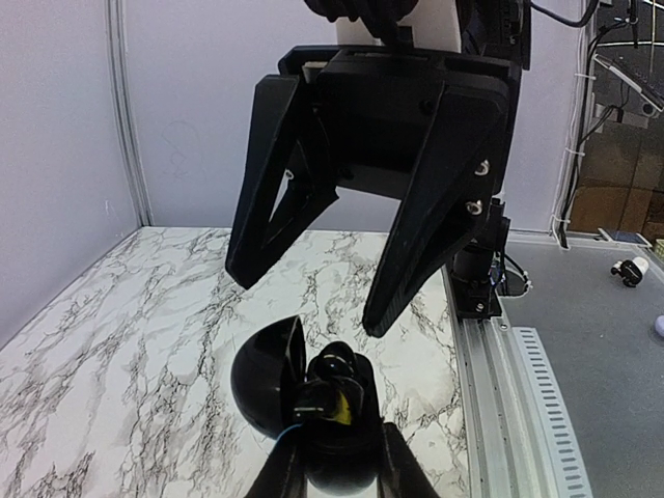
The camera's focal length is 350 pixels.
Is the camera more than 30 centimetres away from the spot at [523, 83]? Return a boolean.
true

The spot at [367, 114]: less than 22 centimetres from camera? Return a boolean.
true

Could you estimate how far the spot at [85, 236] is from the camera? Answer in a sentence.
The picture puts the spot at [85, 236] at a depth of 63.7 centimetres.

